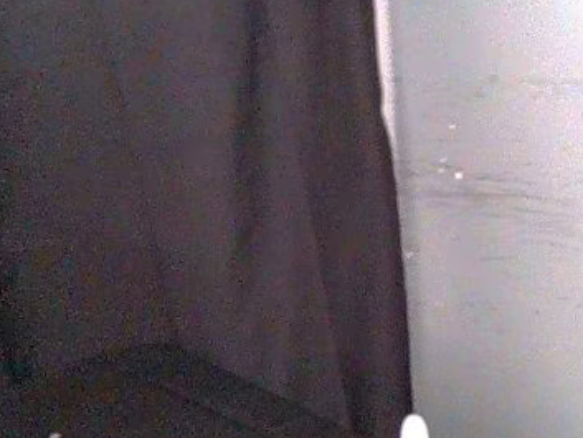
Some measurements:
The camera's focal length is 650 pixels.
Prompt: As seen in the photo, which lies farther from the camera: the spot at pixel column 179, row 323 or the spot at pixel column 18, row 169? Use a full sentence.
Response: Measured from the camera, the farther of the spot at pixel column 179, row 323 and the spot at pixel column 18, row 169 is the spot at pixel column 179, row 323.

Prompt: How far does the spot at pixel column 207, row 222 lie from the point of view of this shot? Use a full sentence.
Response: Seen from the camera, the spot at pixel column 207, row 222 lies at a depth of 82.3 centimeters.

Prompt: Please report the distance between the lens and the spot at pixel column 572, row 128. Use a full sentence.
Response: Measured from the camera, the spot at pixel column 572, row 128 is 65.9 centimeters away.

